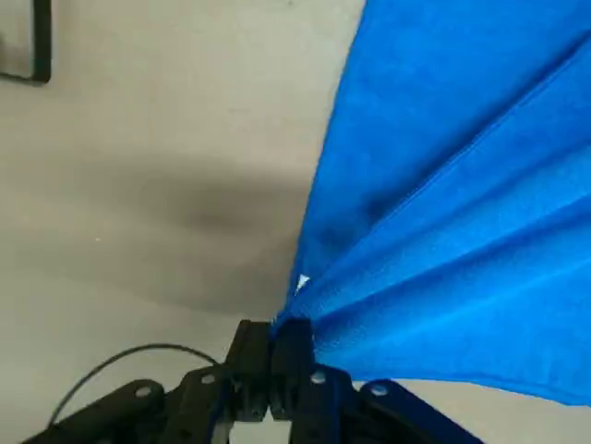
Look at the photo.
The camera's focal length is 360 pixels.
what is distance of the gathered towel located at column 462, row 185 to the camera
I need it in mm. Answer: It's about 220 mm away.
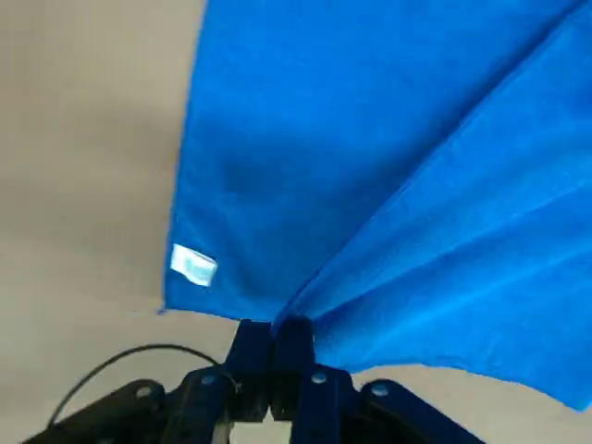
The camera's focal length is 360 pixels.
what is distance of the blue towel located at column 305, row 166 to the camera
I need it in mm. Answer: It's about 243 mm away.
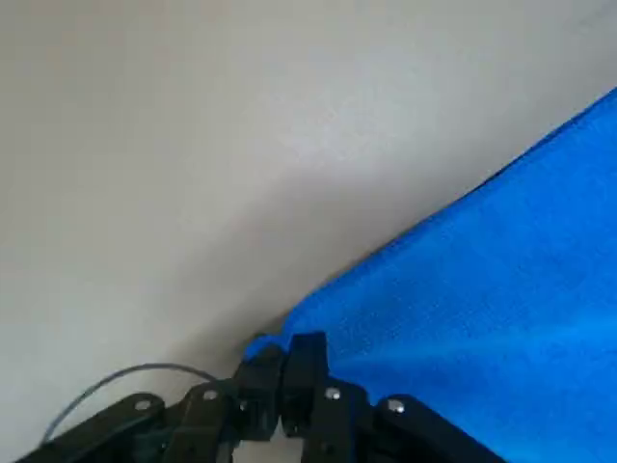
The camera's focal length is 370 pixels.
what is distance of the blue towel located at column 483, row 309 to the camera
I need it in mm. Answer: It's about 205 mm away.
